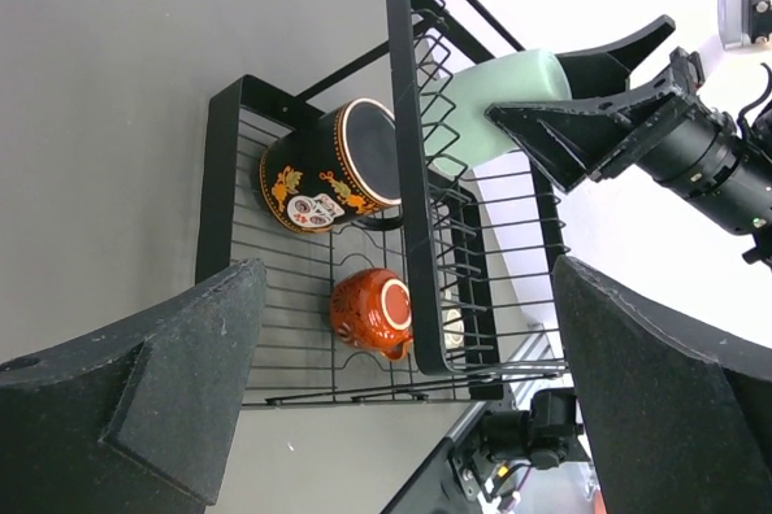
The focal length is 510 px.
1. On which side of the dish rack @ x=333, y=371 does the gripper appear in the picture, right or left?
Right.
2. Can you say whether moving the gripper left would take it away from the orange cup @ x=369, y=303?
No.
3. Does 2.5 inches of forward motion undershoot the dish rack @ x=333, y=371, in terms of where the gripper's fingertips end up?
Yes.
